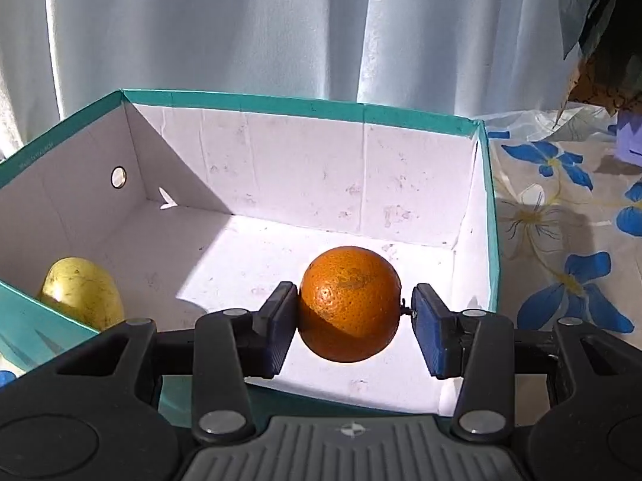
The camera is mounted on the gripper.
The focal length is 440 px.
If this photo is mirrored horizontally, which side of the orange located at <348, 317> will the yellowish fruit located at <78, 287> be on, right or left?
Answer: right
Suppose a toy car drives from the yellowish fruit located at <78, 287> straight to the photo's left side. Does it have to cross the middle of the photo?
Answer: no
From the middle of the image, which direction, left or right, should a sideways sweep go so that it meets the teal box located at <203, 199> on its way to the border?
Answer: left
If the camera moved only as far as the orange located at <348, 317> is away, would it still fall short of the yellowish fruit located at <78, 287>?
Answer: yes
